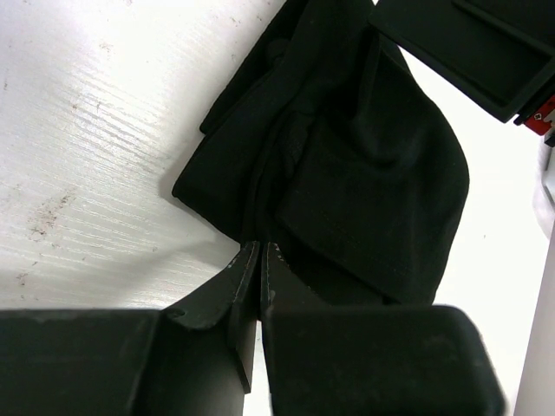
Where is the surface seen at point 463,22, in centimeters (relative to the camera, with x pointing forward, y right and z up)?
(13.5, 7.8, 7.7)

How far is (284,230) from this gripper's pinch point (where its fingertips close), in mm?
33

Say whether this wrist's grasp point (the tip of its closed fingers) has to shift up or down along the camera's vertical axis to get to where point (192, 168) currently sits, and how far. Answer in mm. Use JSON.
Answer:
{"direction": "up", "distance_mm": 36}

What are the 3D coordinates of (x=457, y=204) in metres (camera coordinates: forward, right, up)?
(0.261, 0.145, 0.007)

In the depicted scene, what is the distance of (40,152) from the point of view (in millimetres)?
115

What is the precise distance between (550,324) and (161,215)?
0.823 metres

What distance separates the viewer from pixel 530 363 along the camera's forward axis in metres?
0.666

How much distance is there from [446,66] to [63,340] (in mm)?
160

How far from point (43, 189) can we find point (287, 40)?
129 millimetres

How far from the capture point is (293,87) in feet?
0.567

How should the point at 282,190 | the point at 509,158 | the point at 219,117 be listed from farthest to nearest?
the point at 509,158, the point at 282,190, the point at 219,117

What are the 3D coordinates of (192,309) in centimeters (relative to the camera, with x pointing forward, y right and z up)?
(7.6, -1.8, -2.2)

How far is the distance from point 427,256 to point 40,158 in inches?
9.61

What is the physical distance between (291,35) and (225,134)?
6.5 centimetres

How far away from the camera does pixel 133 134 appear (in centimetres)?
13.4

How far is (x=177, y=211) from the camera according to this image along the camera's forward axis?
150 mm

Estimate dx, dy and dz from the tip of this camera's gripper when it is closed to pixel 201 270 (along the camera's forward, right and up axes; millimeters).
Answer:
(12, -28, -11)

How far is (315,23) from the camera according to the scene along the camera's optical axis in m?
0.173

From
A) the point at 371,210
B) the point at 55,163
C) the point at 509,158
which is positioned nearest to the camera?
the point at 55,163

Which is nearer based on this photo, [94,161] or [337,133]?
[94,161]

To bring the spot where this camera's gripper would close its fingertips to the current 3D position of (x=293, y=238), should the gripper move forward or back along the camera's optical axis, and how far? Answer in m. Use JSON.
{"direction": "forward", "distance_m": 0.035}

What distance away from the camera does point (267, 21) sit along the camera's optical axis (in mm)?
168

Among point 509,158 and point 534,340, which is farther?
point 534,340

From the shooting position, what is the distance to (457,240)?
358 mm

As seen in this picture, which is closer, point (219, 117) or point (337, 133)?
point (219, 117)

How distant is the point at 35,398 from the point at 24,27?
0.410 feet

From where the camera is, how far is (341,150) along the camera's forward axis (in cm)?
19.5
